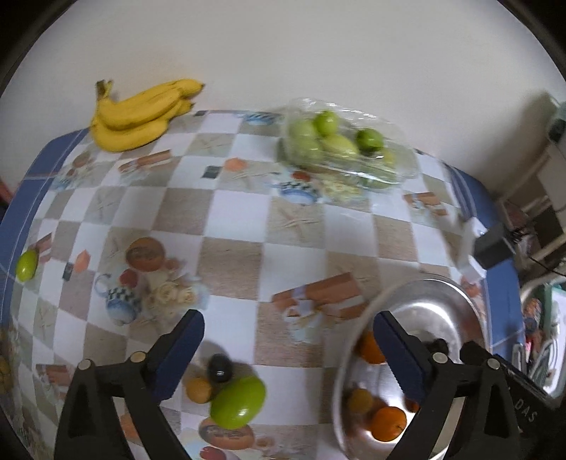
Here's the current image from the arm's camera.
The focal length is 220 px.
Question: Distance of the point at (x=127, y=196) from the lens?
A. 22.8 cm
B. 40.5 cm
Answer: A.

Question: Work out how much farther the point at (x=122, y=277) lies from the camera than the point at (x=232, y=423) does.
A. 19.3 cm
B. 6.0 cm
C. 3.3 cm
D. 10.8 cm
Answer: B.

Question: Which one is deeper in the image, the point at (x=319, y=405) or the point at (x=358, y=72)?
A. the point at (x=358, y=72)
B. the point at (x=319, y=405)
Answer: A.

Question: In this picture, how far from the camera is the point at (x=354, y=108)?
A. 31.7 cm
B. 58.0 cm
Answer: A.

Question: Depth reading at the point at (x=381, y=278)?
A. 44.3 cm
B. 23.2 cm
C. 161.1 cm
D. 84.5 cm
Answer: B.

